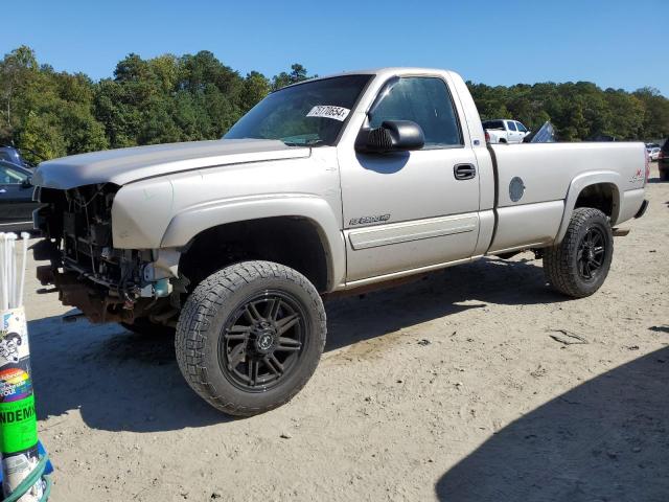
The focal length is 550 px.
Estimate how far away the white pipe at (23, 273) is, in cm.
223.4
